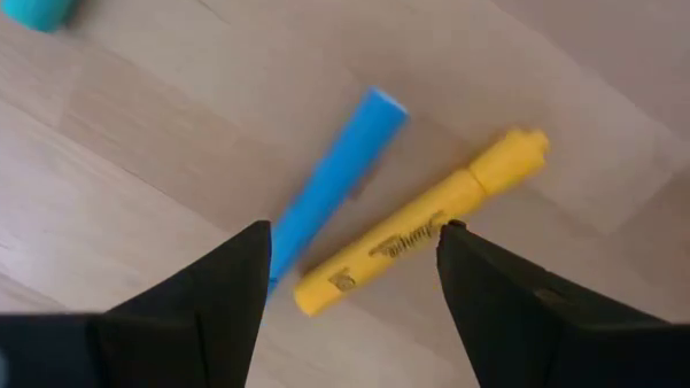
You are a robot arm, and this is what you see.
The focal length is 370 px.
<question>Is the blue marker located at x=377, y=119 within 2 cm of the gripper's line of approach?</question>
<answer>no</answer>
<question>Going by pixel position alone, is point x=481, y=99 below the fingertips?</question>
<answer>no</answer>
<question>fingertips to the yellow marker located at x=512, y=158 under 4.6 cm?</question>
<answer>no</answer>
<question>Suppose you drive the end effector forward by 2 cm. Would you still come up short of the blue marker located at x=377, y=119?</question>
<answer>yes</answer>
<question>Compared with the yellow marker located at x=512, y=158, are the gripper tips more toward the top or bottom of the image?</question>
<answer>bottom</answer>
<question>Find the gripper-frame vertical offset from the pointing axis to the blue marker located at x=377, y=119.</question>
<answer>up by 2.9 cm</answer>
